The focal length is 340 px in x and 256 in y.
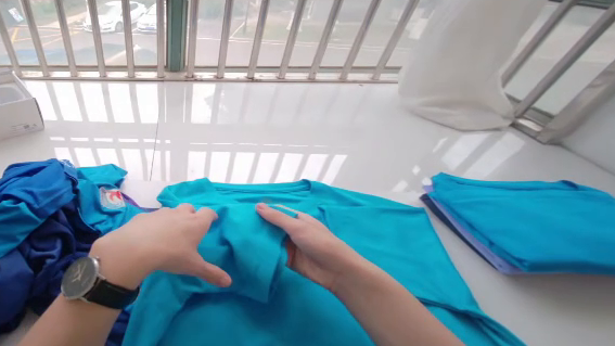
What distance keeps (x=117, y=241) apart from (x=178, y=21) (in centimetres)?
95.7

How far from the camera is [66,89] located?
3.083 ft

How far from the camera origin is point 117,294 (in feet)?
0.812

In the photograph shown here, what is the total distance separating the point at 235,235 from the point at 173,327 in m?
0.132

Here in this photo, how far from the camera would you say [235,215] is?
0.423m

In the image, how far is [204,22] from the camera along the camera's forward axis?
0.923m

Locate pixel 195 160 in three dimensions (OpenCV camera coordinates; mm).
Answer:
(-452, -58, 1433)

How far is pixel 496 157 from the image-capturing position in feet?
3.757

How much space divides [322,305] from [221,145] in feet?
3.466

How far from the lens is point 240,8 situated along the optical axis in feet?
3.039

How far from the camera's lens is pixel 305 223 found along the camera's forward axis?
41.7 centimetres

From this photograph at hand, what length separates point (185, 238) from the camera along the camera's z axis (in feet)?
1.019

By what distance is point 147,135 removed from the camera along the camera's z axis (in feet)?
4.126

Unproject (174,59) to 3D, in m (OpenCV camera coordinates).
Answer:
(-0.390, -0.478, 0.983)

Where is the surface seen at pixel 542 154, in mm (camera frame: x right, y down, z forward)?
(498, -75, 1086)
